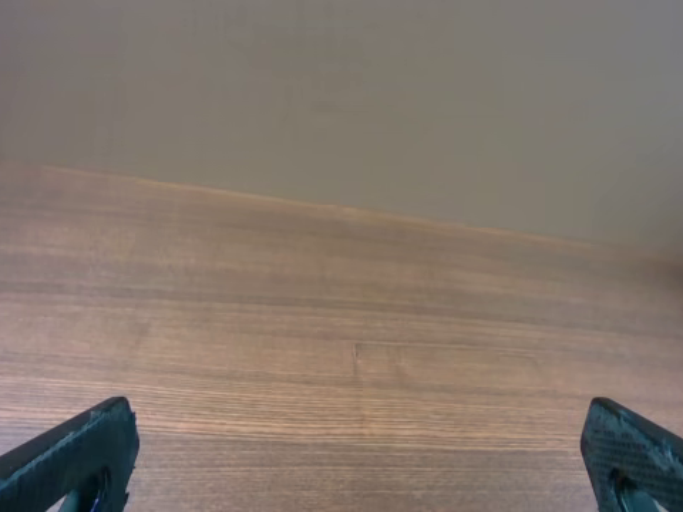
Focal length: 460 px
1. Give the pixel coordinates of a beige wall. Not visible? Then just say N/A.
column 377, row 98
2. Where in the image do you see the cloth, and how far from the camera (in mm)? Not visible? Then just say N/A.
N/A
